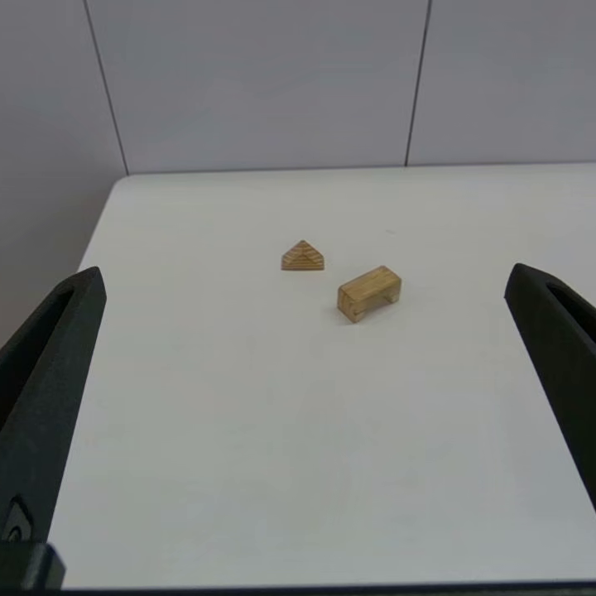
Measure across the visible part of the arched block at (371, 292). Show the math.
True span: about 7.0 cm
Edges: (338, 309), (400, 278)
Span in the image = sqrt((400 - 338)^2 + (309 - 278)^2) = 69 px
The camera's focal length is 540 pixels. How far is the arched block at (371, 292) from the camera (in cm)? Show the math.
Depth = focal length * true span / span in the image = 540 * 7.0 / 69 = 54.8 cm
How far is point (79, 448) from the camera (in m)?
0.443
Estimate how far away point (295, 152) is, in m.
0.740
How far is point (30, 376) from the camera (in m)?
0.087
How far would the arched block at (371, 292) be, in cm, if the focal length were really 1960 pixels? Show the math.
Depth = focal length * true span / span in the image = 1960 * 7.0 / 69 = 198.8 cm
